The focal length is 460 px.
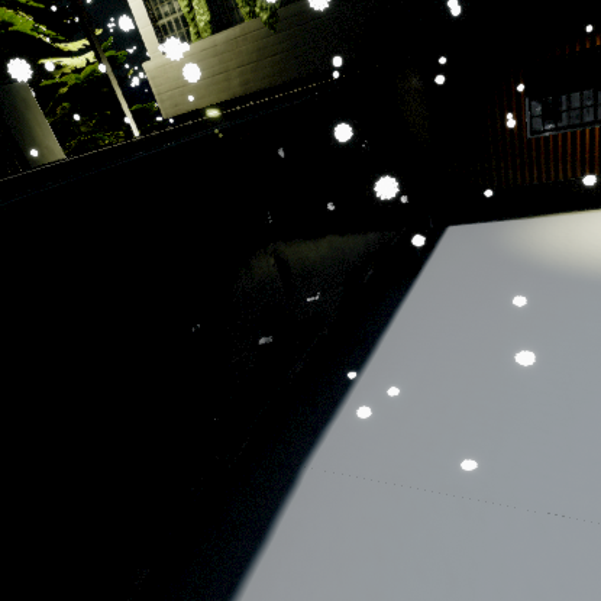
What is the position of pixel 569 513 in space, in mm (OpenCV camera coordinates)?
(2344, 1853, 4013)

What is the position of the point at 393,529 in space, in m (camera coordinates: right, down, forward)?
(0.88, 2.16, 4.36)

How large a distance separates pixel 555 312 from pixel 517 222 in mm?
4437

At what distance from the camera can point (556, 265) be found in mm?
8290

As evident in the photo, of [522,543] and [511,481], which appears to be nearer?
[522,543]

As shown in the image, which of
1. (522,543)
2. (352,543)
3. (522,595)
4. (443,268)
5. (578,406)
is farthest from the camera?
(443,268)

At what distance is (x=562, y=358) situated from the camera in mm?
5946

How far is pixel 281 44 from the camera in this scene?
36.3 ft

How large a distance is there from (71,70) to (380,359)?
42.7 ft

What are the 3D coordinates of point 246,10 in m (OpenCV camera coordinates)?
(-1.26, -6.85, 11.03)

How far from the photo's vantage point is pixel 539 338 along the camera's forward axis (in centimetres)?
646

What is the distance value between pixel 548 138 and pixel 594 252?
3.01m

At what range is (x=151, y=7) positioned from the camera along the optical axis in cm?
1231

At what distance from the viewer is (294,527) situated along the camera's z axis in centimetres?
466

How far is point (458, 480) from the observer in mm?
4631

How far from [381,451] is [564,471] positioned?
1802 mm

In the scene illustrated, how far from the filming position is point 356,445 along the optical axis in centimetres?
542

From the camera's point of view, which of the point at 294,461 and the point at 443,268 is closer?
the point at 294,461

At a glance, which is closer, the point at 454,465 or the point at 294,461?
the point at 454,465

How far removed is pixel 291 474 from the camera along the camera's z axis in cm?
528

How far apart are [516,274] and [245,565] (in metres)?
6.65

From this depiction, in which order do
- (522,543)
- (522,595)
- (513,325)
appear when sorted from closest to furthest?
(522,595) → (522,543) → (513,325)

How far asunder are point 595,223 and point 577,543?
7782mm
